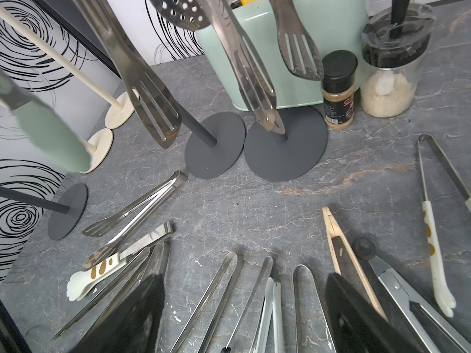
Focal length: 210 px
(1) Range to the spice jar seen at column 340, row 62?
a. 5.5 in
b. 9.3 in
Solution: b. 9.3 in
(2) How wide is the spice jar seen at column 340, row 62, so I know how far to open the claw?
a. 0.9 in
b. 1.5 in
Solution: b. 1.5 in
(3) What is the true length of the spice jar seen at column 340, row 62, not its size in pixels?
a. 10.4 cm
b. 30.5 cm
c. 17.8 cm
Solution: a. 10.4 cm
